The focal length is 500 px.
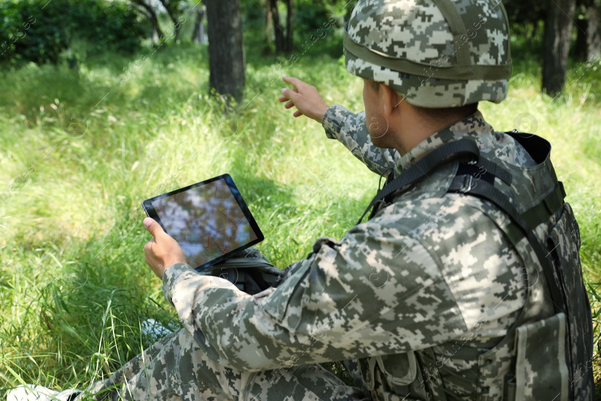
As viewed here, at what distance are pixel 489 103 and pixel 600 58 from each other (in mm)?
2679

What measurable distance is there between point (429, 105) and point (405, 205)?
326mm

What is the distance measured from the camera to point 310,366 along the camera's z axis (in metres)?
1.61

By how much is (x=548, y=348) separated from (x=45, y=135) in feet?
15.2

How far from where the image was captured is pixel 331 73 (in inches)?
287

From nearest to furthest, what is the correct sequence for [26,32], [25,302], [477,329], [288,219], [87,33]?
[477,329] < [25,302] < [288,219] < [26,32] < [87,33]

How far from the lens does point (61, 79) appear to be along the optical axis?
650 centimetres

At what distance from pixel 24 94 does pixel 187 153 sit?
9.65ft

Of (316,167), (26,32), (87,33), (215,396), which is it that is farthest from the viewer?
(87,33)

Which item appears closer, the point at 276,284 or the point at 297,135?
the point at 276,284

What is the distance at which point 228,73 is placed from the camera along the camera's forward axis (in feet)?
17.0

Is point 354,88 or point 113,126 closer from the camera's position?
point 113,126

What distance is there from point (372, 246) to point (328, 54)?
12366mm

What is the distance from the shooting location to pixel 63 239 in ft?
11.3

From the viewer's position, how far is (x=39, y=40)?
9.50 metres

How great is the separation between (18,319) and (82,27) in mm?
14425

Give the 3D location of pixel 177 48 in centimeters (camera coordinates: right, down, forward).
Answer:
(-356, -441, 1447)

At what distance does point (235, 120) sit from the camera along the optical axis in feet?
15.4

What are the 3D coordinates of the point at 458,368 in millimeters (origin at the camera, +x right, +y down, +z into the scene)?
(418, 444, 1318)

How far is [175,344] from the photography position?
1.75 metres

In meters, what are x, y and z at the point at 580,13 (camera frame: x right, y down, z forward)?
(4.86, -3.24, 8.66)

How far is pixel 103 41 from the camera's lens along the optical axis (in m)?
14.8

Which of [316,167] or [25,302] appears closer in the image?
[25,302]
